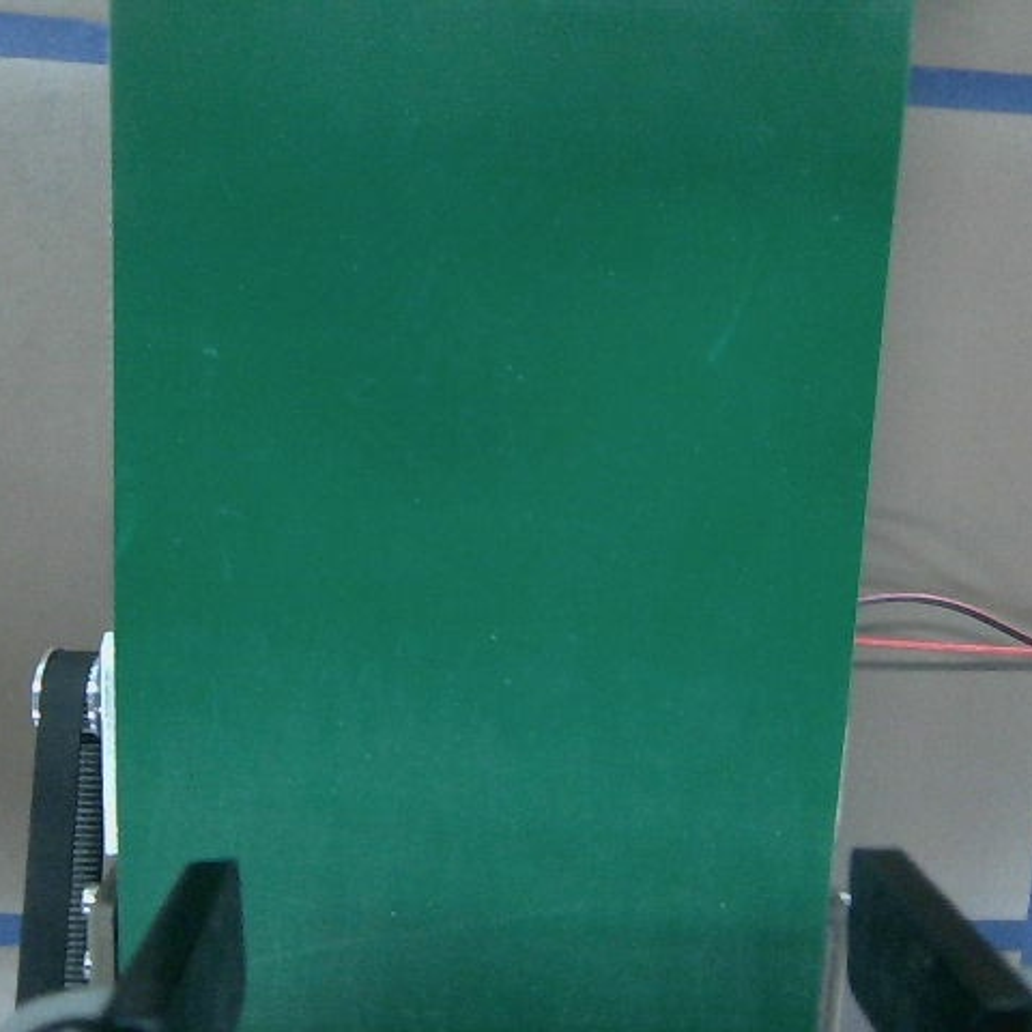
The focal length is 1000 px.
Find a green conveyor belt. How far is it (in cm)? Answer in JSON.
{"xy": [499, 289], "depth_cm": 19.1}
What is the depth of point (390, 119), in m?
0.186
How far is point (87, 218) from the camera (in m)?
0.255
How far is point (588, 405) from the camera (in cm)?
19.5
